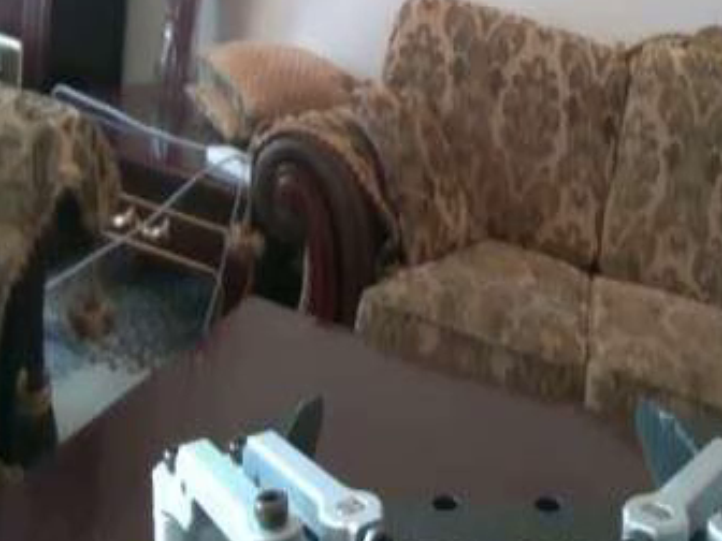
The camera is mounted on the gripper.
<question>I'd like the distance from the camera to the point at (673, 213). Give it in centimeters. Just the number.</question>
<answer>193.1</answer>
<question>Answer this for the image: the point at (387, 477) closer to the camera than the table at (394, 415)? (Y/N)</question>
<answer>Y</answer>
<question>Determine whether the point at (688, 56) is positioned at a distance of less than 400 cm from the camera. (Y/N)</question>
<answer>Y</answer>
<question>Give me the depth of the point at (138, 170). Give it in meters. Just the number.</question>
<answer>1.916</answer>
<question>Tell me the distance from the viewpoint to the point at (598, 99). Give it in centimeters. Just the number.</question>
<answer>199.1</answer>
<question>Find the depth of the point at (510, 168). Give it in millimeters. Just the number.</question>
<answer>2058</answer>
